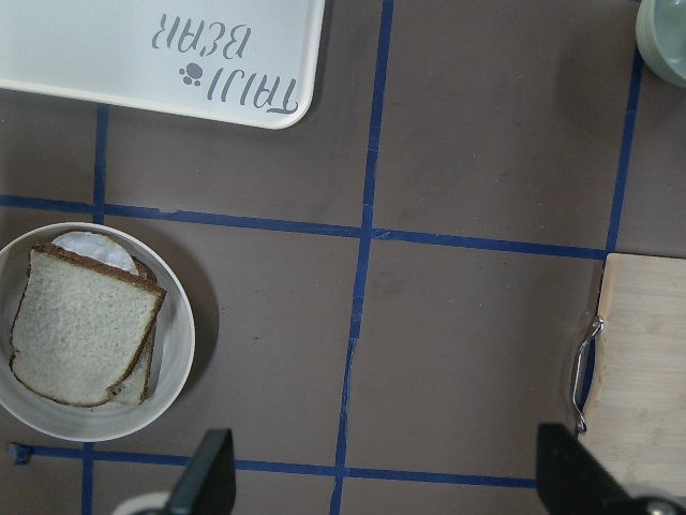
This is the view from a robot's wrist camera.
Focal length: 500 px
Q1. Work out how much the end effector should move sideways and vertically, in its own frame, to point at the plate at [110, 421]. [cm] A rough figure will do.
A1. You'd move 23 centimeters to the left and 13 centimeters down.

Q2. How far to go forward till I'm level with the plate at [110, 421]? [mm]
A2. That'd be 291 millimeters.

